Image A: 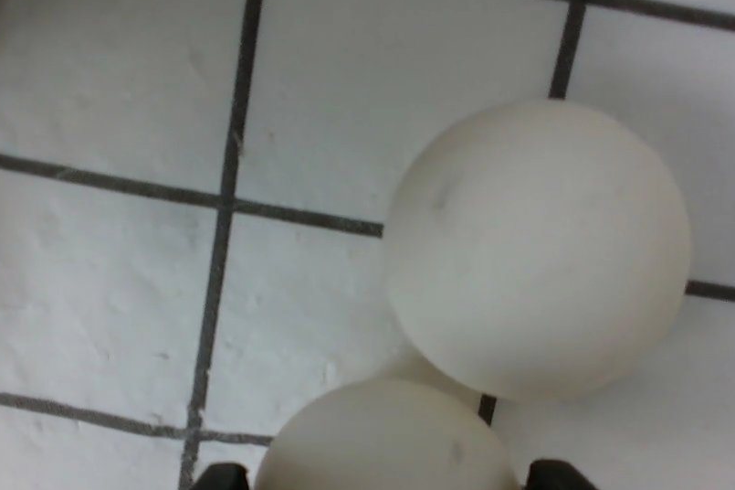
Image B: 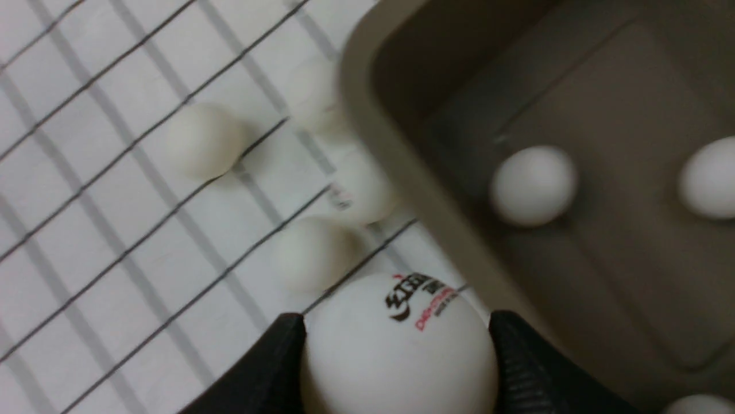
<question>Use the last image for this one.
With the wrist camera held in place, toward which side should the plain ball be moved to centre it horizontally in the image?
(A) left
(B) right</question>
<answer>A</answer>
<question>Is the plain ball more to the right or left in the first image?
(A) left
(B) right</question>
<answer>B</answer>
